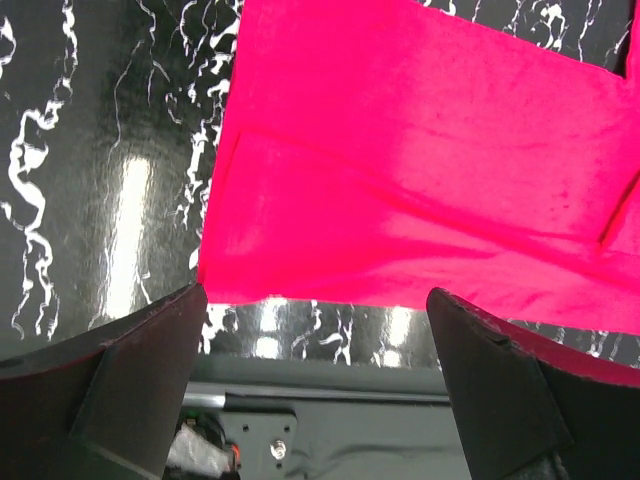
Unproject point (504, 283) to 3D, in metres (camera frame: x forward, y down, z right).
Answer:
(0.417, 0.043, 0.197)

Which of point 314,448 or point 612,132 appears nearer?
point 314,448

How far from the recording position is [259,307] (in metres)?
0.35

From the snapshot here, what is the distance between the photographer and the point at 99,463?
81 mm

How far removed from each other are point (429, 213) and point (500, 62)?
0.16 metres

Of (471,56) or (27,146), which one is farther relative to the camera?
(471,56)

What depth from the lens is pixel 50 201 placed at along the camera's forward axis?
0.963 feet

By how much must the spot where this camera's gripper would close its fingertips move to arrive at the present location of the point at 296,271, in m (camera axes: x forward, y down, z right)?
(0.199, 0.005, -0.020)

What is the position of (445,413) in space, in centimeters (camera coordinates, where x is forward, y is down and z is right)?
(43.7, 19.2, 14.0)

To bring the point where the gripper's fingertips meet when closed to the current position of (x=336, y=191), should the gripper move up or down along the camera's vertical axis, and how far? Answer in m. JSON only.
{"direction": "up", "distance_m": 0.066}

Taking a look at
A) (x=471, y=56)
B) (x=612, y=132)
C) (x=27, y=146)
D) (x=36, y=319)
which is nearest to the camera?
(x=27, y=146)

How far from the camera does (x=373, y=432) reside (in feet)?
1.36

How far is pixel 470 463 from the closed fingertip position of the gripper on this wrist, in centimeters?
7.3

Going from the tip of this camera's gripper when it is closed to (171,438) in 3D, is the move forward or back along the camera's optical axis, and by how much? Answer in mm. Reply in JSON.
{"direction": "back", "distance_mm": 31}

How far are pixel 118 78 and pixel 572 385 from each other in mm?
334

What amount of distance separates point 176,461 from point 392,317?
228mm

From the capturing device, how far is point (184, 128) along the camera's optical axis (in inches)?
12.22

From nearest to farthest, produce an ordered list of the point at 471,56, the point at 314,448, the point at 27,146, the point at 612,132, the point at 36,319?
the point at 27,146 → the point at 36,319 → the point at 471,56 → the point at 314,448 → the point at 612,132

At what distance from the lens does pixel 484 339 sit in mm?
98

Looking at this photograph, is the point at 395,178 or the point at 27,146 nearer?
the point at 27,146

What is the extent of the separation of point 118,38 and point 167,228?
146 millimetres

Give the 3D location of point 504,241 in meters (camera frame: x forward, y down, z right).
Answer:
(0.404, -0.002, 0.190)

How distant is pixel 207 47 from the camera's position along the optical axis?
0.30 meters

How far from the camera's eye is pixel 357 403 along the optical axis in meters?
0.40

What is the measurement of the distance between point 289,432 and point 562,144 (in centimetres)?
41.2

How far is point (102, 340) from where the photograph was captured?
0.09 metres

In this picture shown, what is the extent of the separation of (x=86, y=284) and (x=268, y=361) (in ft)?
0.57
